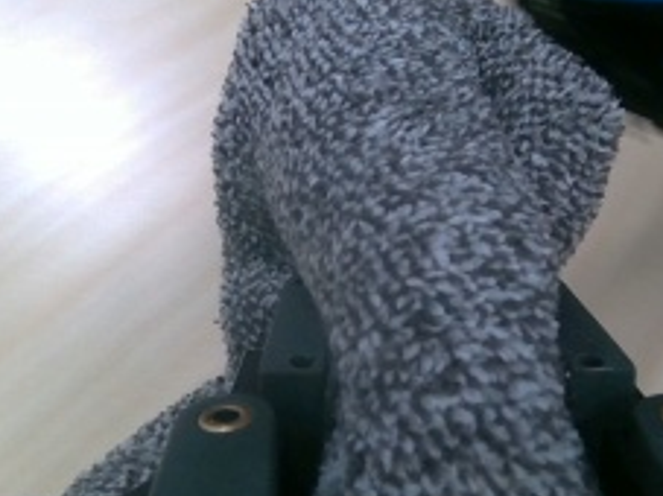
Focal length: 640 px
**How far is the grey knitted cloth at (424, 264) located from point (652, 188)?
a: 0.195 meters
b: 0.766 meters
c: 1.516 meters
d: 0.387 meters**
a: 0.195 meters

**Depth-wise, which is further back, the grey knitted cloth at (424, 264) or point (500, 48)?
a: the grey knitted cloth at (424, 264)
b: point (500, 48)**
b: point (500, 48)

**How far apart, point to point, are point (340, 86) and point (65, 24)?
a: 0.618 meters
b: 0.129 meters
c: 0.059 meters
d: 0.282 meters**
d: 0.282 meters

